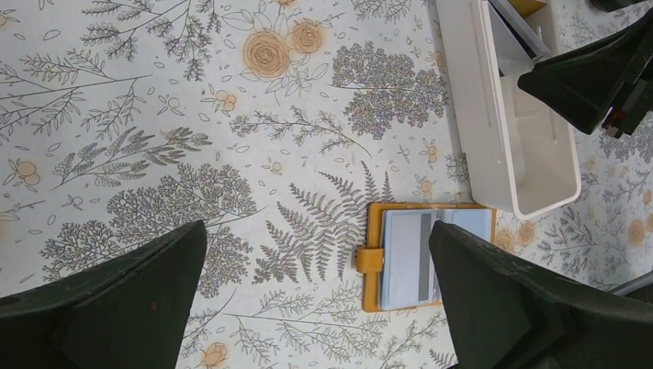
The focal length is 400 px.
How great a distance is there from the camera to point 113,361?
8.4cm

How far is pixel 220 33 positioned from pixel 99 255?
191mm

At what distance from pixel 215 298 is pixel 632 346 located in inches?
11.87

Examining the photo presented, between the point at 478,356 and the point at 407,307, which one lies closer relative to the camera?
the point at 478,356

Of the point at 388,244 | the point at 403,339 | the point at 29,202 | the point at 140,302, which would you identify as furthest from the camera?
the point at 403,339

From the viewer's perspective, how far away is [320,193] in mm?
350

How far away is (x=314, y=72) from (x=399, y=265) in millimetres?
193

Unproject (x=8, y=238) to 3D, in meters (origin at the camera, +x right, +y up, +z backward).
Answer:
(-0.211, -0.036, -0.260)

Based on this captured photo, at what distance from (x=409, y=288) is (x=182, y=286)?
291mm

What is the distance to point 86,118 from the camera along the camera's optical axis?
0.276 m

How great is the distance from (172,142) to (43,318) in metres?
0.252

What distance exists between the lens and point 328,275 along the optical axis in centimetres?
35.6

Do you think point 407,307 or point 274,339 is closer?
point 274,339

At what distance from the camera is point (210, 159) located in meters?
0.311

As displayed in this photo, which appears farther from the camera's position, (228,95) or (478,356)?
(228,95)

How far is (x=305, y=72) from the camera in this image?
341mm

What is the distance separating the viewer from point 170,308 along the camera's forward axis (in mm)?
114

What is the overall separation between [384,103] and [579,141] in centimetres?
29.0

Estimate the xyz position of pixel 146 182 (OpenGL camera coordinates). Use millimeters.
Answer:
(-134, 2, -293)

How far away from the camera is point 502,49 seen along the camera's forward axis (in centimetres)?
38.6

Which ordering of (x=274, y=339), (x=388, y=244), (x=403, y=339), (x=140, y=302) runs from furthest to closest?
(x=403, y=339)
(x=388, y=244)
(x=274, y=339)
(x=140, y=302)

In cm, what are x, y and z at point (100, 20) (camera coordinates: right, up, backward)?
(-16.0, 11.6, -27.7)

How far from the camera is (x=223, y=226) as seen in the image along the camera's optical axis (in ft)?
1.040
